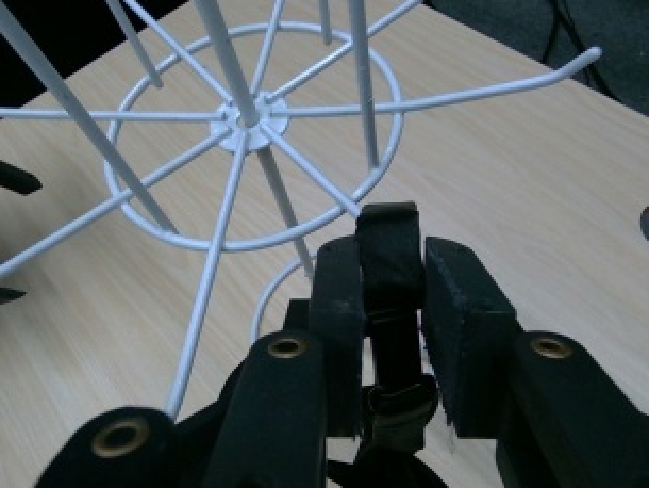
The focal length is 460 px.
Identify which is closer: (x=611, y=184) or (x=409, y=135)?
(x=611, y=184)

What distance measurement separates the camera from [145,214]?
0.411 meters

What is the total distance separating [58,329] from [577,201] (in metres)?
0.416

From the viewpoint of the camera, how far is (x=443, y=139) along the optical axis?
1.308 feet

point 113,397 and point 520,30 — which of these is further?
point 520,30

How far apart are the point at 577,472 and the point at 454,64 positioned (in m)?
0.449

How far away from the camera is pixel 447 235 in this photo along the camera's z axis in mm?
352

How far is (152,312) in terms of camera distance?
36.3 centimetres

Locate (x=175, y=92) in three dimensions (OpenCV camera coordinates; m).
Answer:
(-0.153, -0.155, 0.485)

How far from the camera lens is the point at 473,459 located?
0.275 metres

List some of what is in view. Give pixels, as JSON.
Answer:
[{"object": "white wire rack", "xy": [252, 128]}]

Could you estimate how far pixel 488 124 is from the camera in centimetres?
39.8

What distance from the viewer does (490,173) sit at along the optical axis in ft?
1.226

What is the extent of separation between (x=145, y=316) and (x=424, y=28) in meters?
0.383

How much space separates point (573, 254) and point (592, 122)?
0.133 metres

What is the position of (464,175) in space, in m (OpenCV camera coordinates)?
(0.116, -0.056, 0.376)

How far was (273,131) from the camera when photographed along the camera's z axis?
15.2 centimetres

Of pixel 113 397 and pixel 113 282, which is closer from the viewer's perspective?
pixel 113 397
